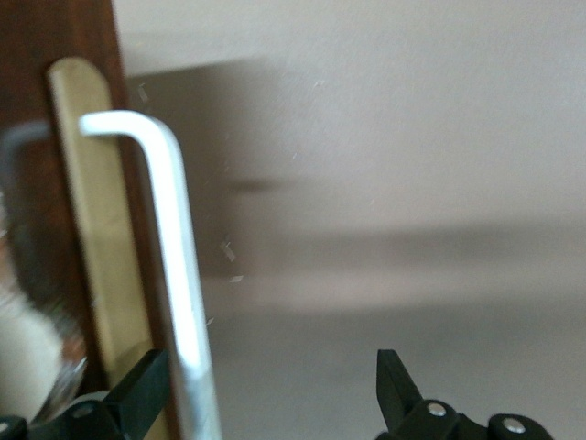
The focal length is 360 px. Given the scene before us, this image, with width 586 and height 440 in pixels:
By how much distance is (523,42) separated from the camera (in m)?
0.236

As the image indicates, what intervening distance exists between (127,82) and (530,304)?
0.355 m

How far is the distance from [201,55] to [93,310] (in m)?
0.202

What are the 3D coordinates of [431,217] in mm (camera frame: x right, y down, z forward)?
(102, -5, 265)

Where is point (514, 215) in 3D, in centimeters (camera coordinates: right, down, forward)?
(15.9, -0.6, 25.6)

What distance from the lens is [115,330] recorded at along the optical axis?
6.07 inches

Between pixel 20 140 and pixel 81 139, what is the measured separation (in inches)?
0.82

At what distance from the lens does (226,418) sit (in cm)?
32.2

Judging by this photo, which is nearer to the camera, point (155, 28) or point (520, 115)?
point (520, 115)

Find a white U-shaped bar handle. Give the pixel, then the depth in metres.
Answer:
[175,266], 0.141 metres

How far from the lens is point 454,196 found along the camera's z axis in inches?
10.22

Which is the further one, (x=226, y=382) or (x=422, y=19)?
(x=226, y=382)

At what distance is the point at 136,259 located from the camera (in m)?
0.168

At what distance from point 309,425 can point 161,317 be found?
0.201m

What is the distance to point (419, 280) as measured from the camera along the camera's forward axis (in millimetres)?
275

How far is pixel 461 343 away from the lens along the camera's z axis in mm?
279

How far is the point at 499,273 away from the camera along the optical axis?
26.5cm

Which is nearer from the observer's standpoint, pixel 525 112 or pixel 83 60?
pixel 83 60
